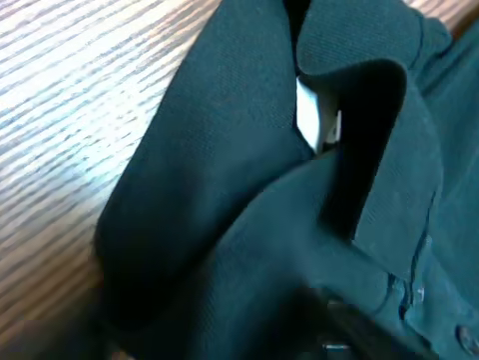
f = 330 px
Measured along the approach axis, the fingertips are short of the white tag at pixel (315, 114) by 0.05 m.
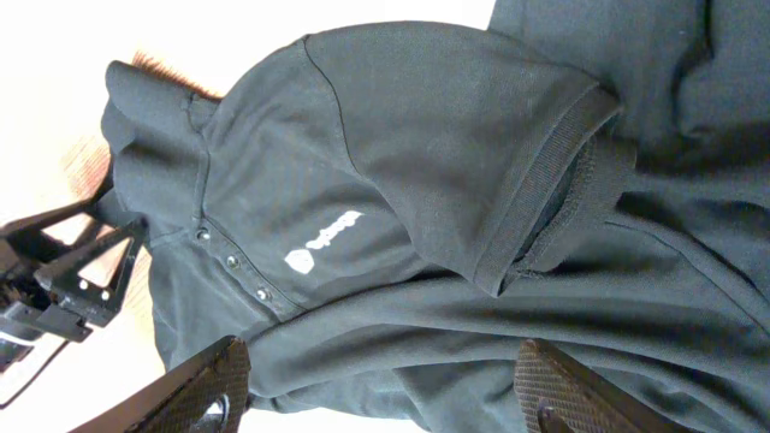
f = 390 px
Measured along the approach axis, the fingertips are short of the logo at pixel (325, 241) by 0.19 m.
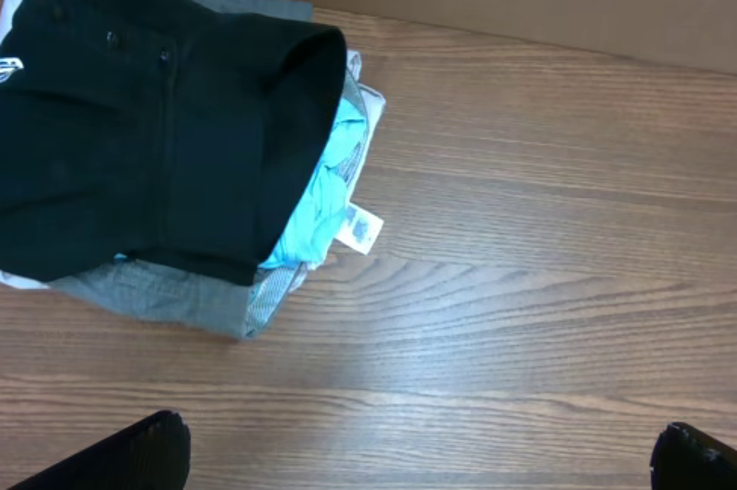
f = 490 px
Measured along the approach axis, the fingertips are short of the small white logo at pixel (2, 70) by 0.25 m.
